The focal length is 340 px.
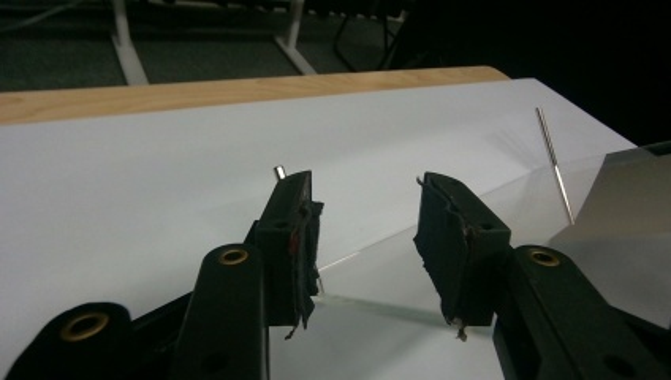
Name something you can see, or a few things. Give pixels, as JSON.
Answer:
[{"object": "clear panel", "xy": [380, 262]}]

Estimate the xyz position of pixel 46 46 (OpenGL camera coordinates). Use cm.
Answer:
(-109.8, 54.6, -129.6)

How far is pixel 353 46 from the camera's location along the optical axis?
7.004 feet

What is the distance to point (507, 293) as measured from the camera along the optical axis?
0.225 feet

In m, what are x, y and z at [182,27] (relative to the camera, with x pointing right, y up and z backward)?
(-0.759, 0.807, -1.694)

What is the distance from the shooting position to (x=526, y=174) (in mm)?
358

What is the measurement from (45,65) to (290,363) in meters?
1.559

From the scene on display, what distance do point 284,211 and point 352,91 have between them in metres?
0.358

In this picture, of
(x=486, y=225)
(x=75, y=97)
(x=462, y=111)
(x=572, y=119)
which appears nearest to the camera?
(x=486, y=225)

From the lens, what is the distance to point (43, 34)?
1339 mm

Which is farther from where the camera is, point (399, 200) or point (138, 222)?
point (399, 200)

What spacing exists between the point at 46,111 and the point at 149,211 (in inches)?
5.35

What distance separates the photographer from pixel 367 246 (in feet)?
0.763

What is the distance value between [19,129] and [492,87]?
0.542 meters

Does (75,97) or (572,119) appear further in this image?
(572,119)

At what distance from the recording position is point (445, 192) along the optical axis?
0.091 meters

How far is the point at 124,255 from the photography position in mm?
182

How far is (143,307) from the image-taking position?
167mm
